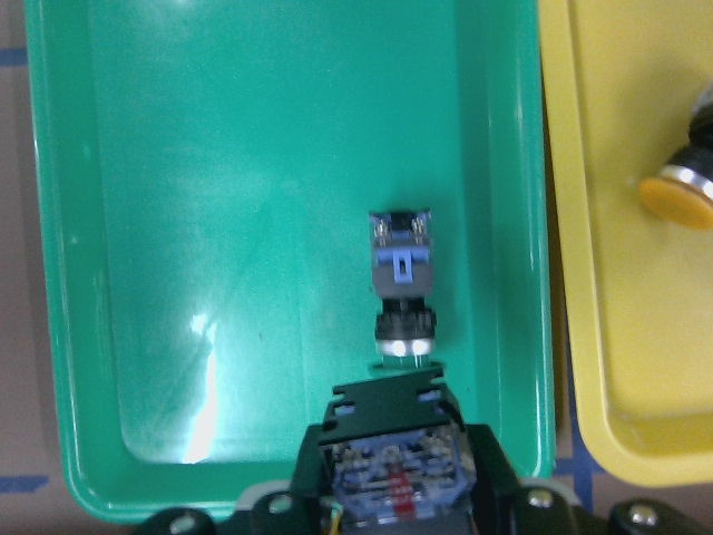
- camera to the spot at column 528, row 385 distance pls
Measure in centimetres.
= 25.8
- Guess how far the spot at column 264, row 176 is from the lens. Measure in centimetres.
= 27.7
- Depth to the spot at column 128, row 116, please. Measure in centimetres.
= 27.8
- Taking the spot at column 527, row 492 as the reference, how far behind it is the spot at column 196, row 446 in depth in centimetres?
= 17.6
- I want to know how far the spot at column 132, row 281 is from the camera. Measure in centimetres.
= 28.3
